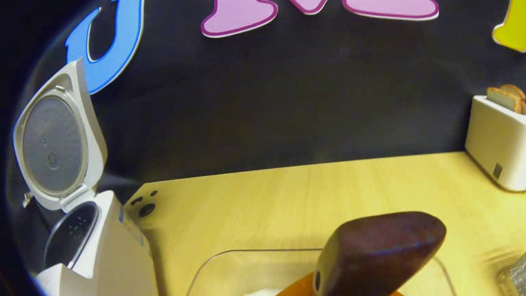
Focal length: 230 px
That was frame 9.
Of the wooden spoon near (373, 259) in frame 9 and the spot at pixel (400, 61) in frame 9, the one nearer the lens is the wooden spoon near (373, 259) in frame 9.
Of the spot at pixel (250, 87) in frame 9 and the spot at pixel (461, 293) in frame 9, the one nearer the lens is the spot at pixel (461, 293) in frame 9.
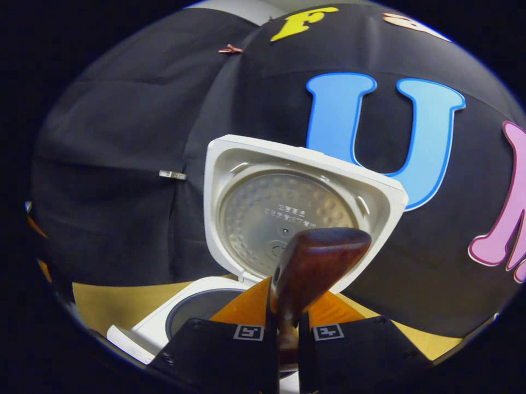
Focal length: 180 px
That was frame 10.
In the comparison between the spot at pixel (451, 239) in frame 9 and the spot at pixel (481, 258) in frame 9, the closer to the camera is the spot at pixel (481, 258) in frame 9.
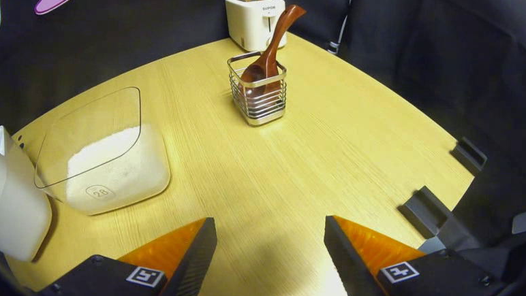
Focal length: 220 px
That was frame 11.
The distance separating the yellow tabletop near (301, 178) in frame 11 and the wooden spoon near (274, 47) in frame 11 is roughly 235 millimeters.
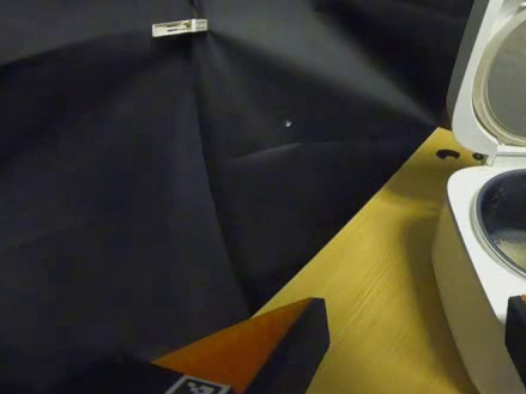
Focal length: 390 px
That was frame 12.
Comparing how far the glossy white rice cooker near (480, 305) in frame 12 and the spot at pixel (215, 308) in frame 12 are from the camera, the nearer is the glossy white rice cooker near (480, 305) in frame 12.
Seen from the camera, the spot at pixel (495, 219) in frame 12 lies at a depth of 413 millimeters.
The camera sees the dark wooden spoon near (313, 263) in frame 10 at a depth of 57 millimeters.
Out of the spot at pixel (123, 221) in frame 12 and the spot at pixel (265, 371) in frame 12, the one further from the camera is the spot at pixel (123, 221) in frame 12.
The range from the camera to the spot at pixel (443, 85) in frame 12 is 602 millimeters.
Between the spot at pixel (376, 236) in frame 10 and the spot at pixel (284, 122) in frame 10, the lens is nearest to the spot at pixel (376, 236) in frame 10.
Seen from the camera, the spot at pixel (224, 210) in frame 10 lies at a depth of 218 millimeters.
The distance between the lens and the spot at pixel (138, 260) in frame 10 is 646 millimeters.
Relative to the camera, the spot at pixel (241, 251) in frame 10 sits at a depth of 235 millimeters.
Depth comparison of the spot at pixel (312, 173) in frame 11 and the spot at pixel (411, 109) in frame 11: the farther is the spot at pixel (411, 109) in frame 11.
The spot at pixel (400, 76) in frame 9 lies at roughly 308 millimeters from the camera.
